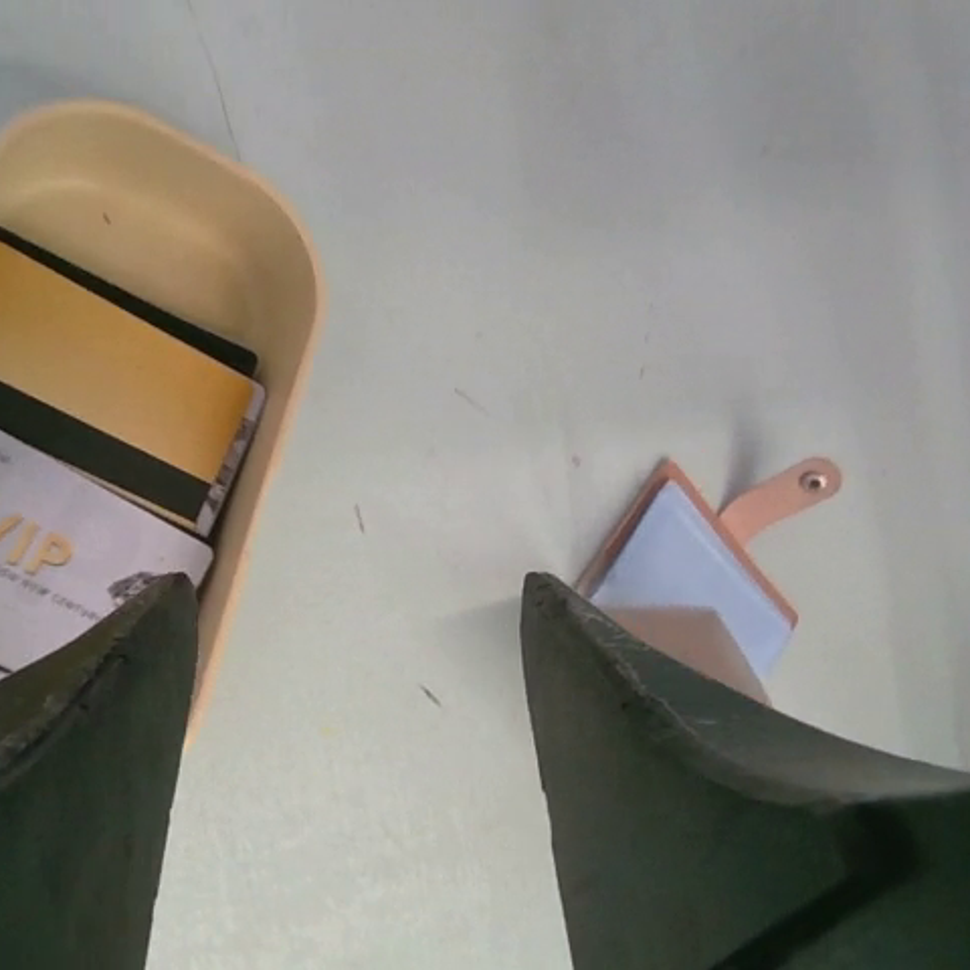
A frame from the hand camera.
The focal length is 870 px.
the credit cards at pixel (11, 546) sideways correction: Left by 3.7 in
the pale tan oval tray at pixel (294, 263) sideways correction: Left by 0.8 in
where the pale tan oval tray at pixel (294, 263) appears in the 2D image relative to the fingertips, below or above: Above
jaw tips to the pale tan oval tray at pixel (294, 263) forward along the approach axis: 5.6 in
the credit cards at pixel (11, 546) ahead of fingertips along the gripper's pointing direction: 2.1 in
